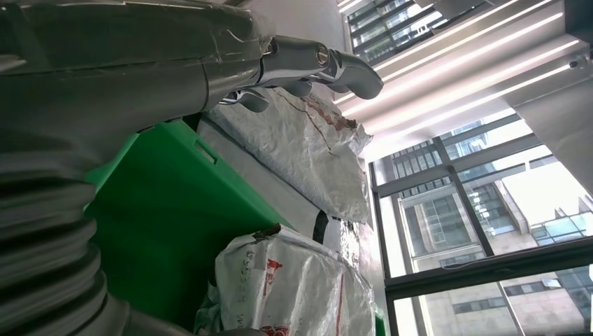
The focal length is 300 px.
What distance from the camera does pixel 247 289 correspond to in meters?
0.199

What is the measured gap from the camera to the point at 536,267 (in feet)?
8.277

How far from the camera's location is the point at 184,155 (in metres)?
0.195

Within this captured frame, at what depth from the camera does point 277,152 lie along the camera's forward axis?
1.248 ft

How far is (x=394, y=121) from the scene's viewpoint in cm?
383.5

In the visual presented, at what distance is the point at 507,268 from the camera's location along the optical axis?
2.624 meters

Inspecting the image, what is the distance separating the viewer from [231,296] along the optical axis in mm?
200
